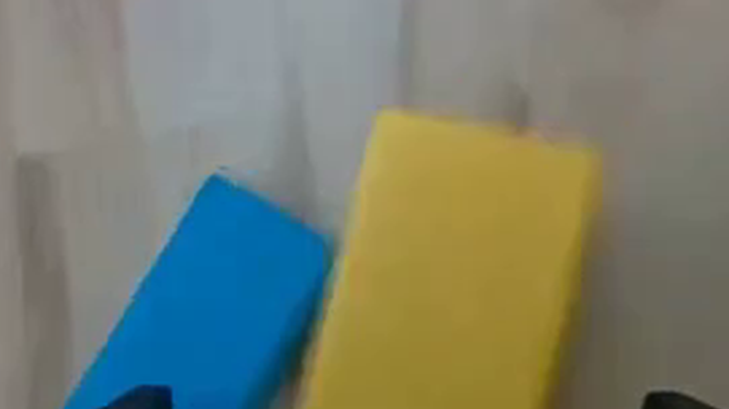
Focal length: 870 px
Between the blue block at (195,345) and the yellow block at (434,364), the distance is 38 mm.
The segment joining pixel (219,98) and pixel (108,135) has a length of 20 mm.
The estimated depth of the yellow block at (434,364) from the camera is 109 mm.
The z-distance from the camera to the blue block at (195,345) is 126 mm.
